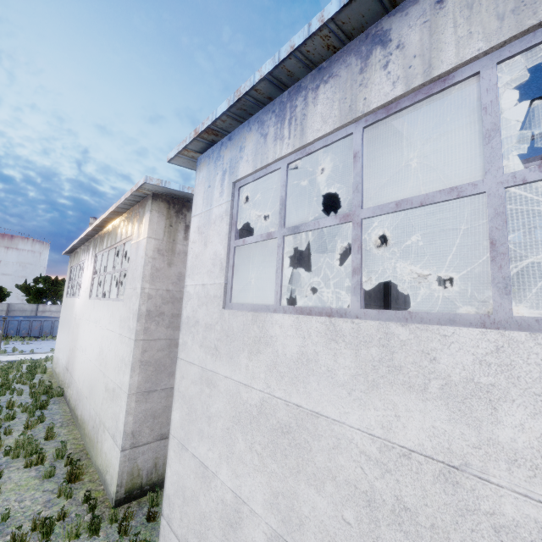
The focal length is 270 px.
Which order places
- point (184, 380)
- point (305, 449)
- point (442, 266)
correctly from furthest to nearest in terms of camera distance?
point (442, 266), point (184, 380), point (305, 449)

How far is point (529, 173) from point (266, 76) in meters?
3.11

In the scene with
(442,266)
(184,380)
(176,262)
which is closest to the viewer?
(184,380)

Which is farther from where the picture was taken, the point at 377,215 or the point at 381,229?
the point at 381,229

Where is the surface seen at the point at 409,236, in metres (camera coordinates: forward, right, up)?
(12.48, 6.37, 1.58)

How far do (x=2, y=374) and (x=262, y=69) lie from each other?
70.7ft

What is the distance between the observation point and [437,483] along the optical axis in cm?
193

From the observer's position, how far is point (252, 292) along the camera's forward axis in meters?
6.20

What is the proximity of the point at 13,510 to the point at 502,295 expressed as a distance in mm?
10274

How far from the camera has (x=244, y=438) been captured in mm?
3461

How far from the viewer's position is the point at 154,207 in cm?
758

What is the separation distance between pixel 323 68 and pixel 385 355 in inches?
133

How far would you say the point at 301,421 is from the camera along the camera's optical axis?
2.86 metres

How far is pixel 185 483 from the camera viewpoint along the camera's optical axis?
14.1 ft

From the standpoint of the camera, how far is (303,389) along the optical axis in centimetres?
289

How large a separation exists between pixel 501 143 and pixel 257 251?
485 cm

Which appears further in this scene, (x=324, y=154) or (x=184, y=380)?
(x=324, y=154)

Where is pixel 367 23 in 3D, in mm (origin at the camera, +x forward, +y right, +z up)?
(2846, 1018, 2601)

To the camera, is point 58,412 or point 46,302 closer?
point 58,412

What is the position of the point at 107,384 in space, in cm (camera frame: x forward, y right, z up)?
(821, -494, -343)

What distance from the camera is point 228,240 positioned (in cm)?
439

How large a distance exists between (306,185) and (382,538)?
6.81 meters

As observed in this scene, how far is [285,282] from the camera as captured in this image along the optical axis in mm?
6961
